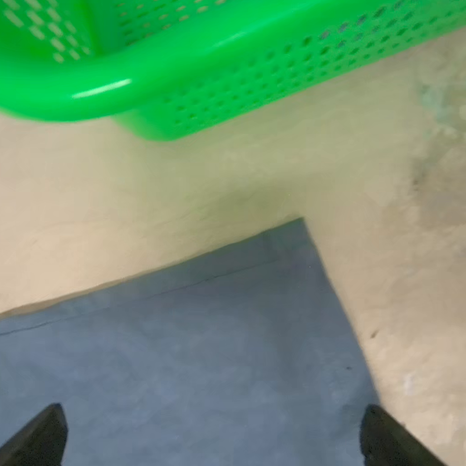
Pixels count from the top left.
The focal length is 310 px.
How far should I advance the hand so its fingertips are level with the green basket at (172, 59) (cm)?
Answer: 3.1 cm
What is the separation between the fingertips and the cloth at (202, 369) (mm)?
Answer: 70 mm
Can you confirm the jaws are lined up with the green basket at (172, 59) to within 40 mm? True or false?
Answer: False
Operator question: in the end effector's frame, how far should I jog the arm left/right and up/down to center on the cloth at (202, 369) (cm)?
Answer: Left by 0.4 cm, down by 3.6 cm
